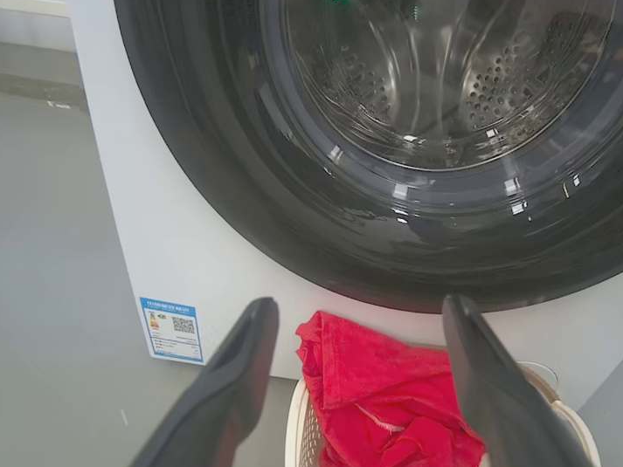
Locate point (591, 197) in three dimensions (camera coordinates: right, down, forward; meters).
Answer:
(0.251, -0.033, 0.354)

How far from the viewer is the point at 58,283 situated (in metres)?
0.648

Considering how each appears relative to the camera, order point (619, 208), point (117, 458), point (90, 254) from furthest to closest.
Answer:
1. point (90, 254)
2. point (117, 458)
3. point (619, 208)

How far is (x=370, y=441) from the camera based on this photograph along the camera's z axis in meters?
0.432

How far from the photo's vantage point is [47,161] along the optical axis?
0.870 m

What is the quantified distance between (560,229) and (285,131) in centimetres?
26.7

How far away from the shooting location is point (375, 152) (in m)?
0.401

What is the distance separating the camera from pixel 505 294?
39.2cm

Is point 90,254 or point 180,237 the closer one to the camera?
point 180,237

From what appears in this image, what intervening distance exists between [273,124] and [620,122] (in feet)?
0.950

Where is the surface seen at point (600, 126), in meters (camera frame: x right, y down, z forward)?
(0.243, -0.092, 0.333)

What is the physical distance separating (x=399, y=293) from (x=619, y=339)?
0.250 meters

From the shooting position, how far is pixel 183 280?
1.612 ft

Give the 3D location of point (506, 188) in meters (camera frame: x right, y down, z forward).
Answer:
(0.185, -0.043, 0.386)

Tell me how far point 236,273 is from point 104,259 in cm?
32.9

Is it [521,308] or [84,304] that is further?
[84,304]

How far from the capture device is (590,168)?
348mm

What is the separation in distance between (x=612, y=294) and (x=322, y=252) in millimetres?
296

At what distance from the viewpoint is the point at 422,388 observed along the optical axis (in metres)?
0.431

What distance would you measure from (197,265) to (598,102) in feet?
1.359

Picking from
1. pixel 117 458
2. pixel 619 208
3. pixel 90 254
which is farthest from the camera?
pixel 90 254

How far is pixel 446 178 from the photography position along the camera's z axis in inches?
15.76

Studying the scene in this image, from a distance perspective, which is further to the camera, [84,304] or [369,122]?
[84,304]
